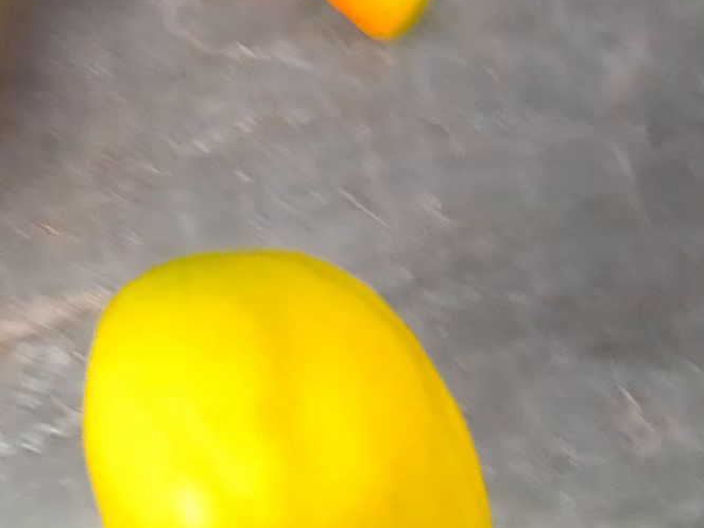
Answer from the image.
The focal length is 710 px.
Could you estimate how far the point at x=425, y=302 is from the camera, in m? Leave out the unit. 0.234
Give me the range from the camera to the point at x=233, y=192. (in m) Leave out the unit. 0.249
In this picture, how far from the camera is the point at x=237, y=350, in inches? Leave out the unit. 2.6
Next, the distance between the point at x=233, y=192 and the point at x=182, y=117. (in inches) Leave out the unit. 1.3
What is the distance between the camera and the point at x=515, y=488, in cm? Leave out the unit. 22.2
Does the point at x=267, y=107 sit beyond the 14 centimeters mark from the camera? yes
